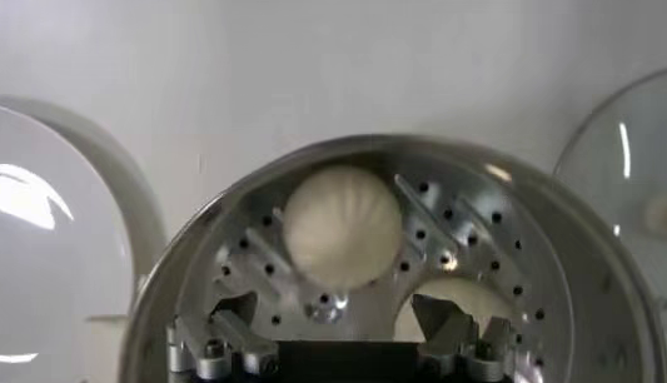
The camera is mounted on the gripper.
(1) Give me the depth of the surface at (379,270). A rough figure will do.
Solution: Roughly 25 centimetres from the viewpoint.
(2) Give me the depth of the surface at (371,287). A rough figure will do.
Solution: Roughly 28 centimetres from the viewpoint.
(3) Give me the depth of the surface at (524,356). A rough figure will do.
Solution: Roughly 29 centimetres from the viewpoint.
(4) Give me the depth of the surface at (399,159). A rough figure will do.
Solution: Roughly 27 centimetres from the viewpoint.
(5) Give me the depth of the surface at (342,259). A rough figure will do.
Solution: Roughly 24 centimetres from the viewpoint.
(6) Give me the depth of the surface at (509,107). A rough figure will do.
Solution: Roughly 42 centimetres from the viewpoint.
